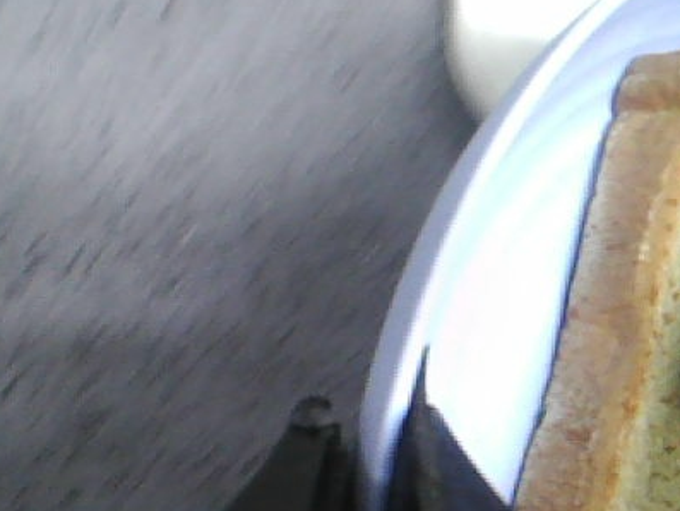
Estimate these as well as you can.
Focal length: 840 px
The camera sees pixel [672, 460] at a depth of 15.3 centimeters.
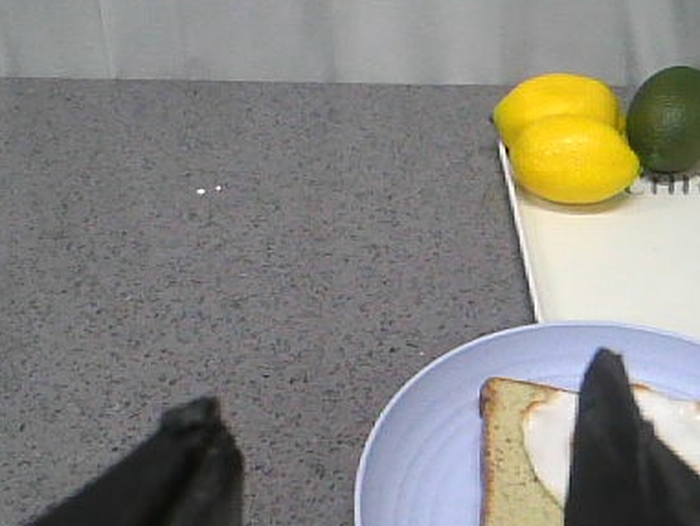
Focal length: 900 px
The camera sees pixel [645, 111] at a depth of 60.2 centimeters.
